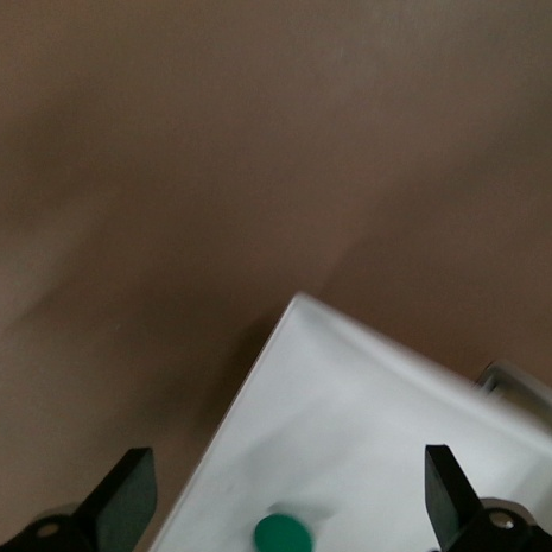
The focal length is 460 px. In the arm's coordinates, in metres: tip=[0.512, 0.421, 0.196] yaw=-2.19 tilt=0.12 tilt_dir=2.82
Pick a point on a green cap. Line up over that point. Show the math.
Green cap: at (283, 538)
Going straight down, the gripper lands at: (293, 307)
Error right in the image: about -0.011 m
Error up in the image: about -0.137 m
Image right, in the arm's axes = (cos(yaw), sin(yaw)) = (cos(-2.19), sin(-2.19)) = (-0.580, -0.814)
Image up, in the arm's axes = (-sin(yaw), cos(yaw)) = (0.814, -0.580)
Move = error right * image right + error up * image up = -0.011 * (-0.580, -0.814) + (-0.137) * (0.814, -0.580) = (-0.105, 0.088) m
New position = tip + move = (0.512, 0.421) + (-0.105, 0.088) = (0.407, 0.509) m
Distance to move = sqrt((-0.105)^2 + 0.088^2) = 0.137 m
Lined up already (within 0.02 m)? 0.137 >= 0.02, so no
